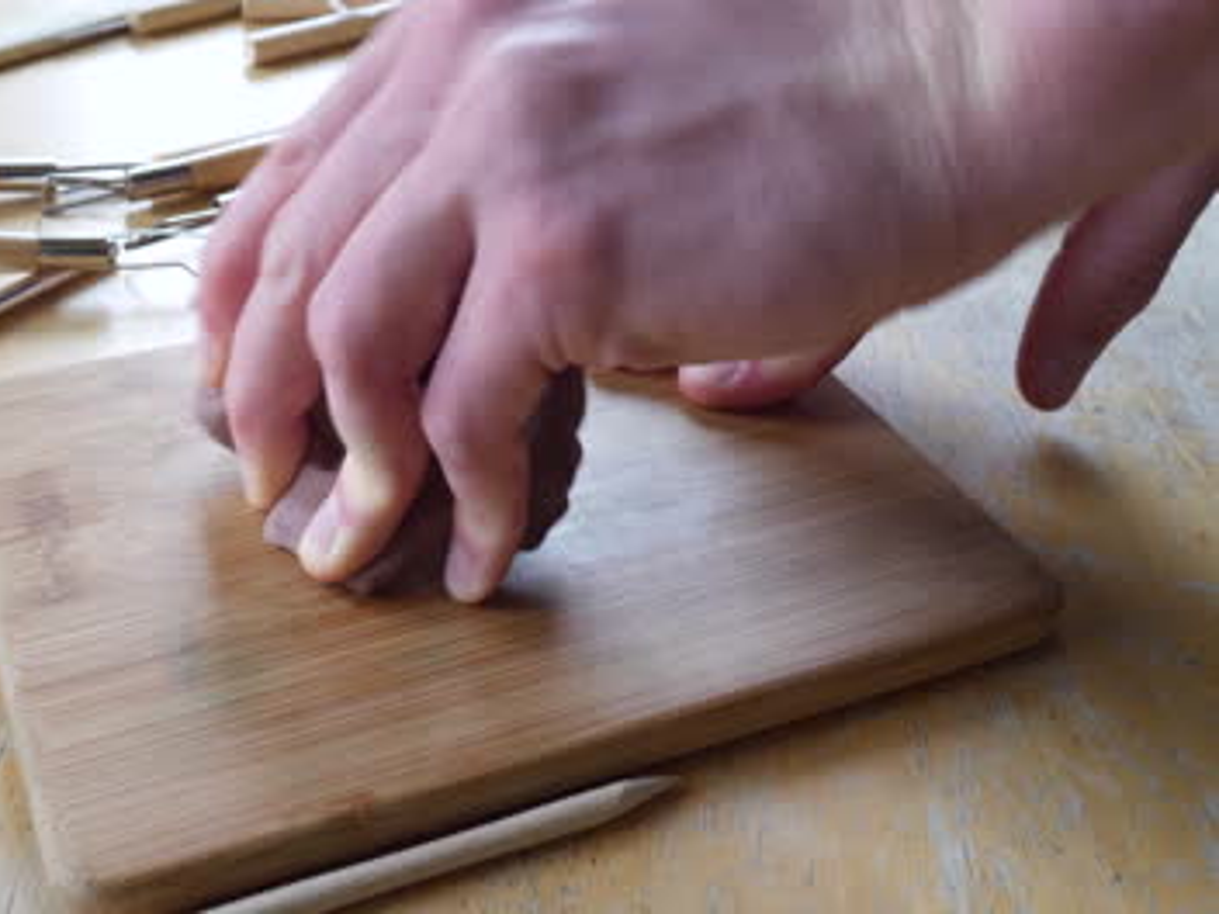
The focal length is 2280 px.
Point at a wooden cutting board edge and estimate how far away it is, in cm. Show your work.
Position in the image: (490, 787)
Opposite edges: (1, 694), (1051, 631)
Span in the image = √((1051 − 1)² + (694 − 631)²) = 1052 px
Actual span ≈ 22.0 cm
Distance = focal length × actual span / span in the image = 2280 × 22.0 / 1052 = 47.7 cm
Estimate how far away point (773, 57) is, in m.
0.438
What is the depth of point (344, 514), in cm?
49.6
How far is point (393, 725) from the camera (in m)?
0.472
